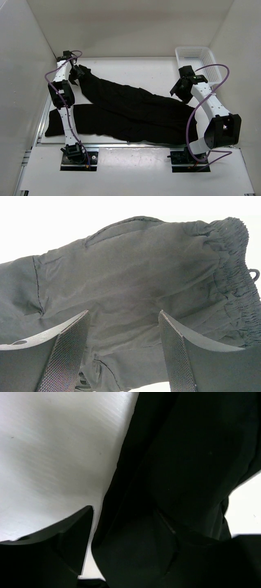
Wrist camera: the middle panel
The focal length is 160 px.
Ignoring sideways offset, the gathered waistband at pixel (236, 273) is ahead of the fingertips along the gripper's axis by 7.1 cm.
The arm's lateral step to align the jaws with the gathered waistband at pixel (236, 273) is 14.3 cm to the right.
